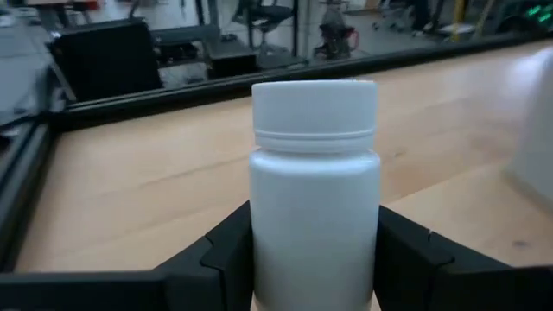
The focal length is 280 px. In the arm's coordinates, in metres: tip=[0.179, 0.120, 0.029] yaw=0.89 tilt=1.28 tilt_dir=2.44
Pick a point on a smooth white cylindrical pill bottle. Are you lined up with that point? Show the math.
Smooth white cylindrical pill bottle: pixel (314, 199)
Going straight down, the gripper lands at: (295, 274)
Error right in the picture ~ -0.002 m
Error up in the picture ~ -0.025 m, ignoring height (the point only appears above the landing spot because of the viewpoint)
Picture right, in the arm's axes = (cos(yaw), sin(yaw)) = (cos(0.89), sin(0.89)) = (0.629, 0.777)
Picture up, in the arm's axes = (-sin(yaw), cos(yaw)) = (-0.777, 0.629)
Move = error right * picture right + error up * picture up = -0.002 * (0.629, 0.777) + (-0.025) * (-0.777, 0.629) = (0.018, -0.017) m
Goal = tip + move = (0.179, 0.120) + (0.018, -0.017) = (0.197, 0.103) m
Length of the move = sqrt(0.018**2 + (-0.017)**2) = 0.025 m
Lined up (within 0.02 m)? 0.025 >= 0.02, so no
